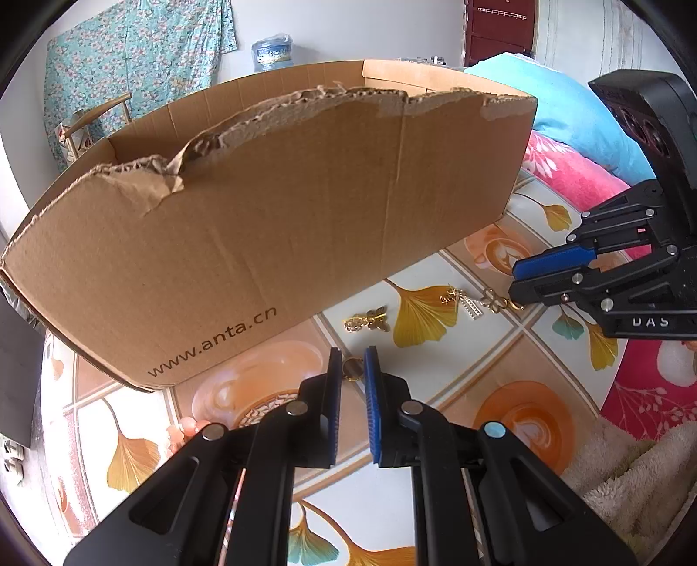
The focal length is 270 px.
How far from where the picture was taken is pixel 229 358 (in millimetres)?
127

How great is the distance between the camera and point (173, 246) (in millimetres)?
70

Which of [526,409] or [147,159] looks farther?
[526,409]

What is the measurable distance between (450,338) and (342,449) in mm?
77

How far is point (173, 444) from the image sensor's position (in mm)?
94

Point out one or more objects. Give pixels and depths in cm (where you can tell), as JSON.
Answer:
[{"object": "charm", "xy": [475, 301], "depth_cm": 14.6}, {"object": "gold ring", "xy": [352, 369]}, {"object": "torn cardboard box", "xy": [270, 227], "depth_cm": 8.8}, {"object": "fluffy towel", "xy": [632, 475]}]

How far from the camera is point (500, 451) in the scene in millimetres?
55

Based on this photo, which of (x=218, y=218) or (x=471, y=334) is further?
(x=471, y=334)

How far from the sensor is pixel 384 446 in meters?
0.066

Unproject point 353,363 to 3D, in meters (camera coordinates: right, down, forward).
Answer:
(0.002, 0.034, 0.127)

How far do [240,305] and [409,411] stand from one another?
78mm

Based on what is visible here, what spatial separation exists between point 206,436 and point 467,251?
0.586 feet

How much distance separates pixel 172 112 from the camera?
0.162m

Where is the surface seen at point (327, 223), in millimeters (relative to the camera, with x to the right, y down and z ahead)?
(-8, -27, 102)

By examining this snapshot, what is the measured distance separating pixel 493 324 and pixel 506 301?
0.071ft

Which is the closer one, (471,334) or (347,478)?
(347,478)

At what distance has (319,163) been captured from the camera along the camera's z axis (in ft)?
0.262

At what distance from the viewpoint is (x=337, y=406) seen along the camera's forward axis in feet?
0.272
